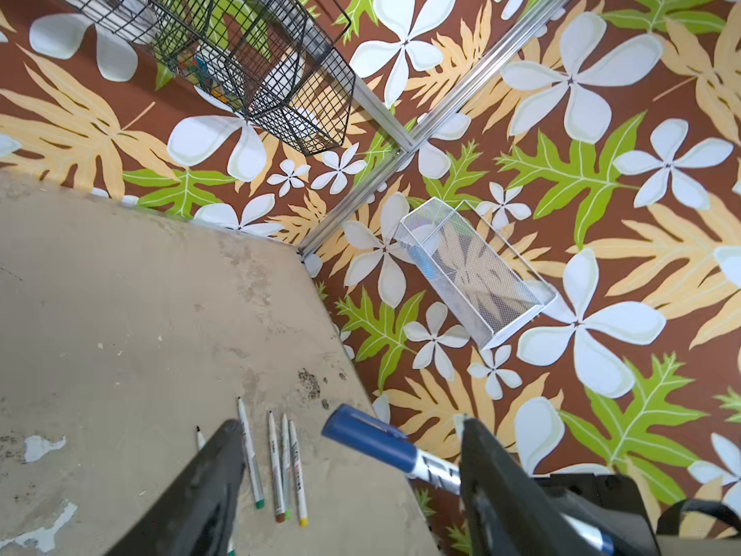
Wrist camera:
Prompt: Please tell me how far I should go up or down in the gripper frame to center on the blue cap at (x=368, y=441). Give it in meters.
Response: Down by 0.047m.

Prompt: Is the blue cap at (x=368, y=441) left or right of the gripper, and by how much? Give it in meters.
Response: Right by 0.008m.

